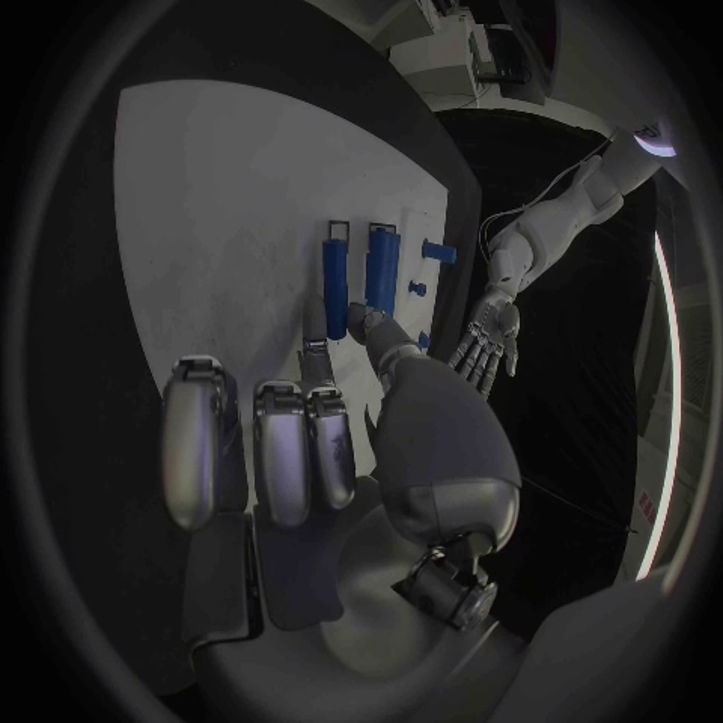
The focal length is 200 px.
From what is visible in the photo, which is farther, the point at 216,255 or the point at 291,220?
the point at 291,220

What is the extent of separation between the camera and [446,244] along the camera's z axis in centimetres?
33.4

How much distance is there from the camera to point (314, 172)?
11.4 cm

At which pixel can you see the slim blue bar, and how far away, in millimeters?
(336,288), 130 millimeters

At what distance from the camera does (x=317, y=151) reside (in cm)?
11.0

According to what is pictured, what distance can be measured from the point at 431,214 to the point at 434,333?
0.206 metres

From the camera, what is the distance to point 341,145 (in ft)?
0.398

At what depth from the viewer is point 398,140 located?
0.165m

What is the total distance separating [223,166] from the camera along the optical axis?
7.4cm

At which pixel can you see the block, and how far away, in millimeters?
[384,270], 157 millimeters

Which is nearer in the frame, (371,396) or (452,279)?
(371,396)

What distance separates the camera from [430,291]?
1.035 feet

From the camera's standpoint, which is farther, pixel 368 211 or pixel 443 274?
pixel 443 274

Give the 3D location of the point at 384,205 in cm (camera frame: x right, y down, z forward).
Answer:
(2.8, -12.3, 17.7)

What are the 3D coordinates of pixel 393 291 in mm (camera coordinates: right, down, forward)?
(33, -49, 171)

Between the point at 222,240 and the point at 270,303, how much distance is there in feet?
0.145

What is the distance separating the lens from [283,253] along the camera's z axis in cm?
11.8

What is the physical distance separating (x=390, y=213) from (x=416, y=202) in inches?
2.41

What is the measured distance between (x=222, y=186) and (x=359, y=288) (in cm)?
11.6
